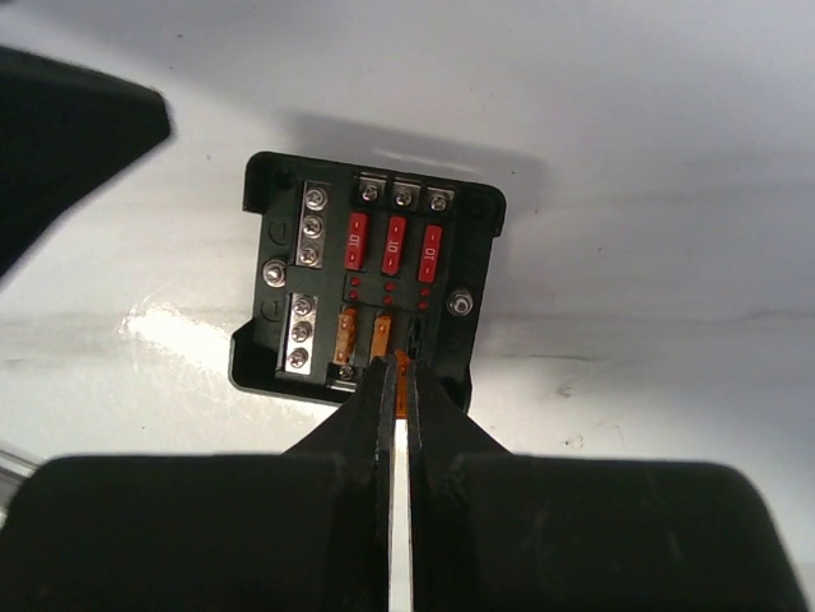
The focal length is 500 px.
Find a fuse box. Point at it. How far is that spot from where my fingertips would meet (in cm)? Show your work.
Where the fingertips would meet: pixel (392, 370), depth ≈ 14.9 cm
Fuse box: pixel (375, 254), depth ≈ 17.6 cm
Forward = object depth - fingertip depth = 17.6 - 14.9 = 2.7 cm
Right of the fingertips ≈ -0.7 cm
Down from the fingertips ≈ -3.7 cm
Distance = √(forward² + right² + down²) = √(2.7² + (-0.7)² + (-3.7)²) = 4.6 cm
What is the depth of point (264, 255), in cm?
18.2
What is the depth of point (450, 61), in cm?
18.6
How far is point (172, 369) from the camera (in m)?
0.216
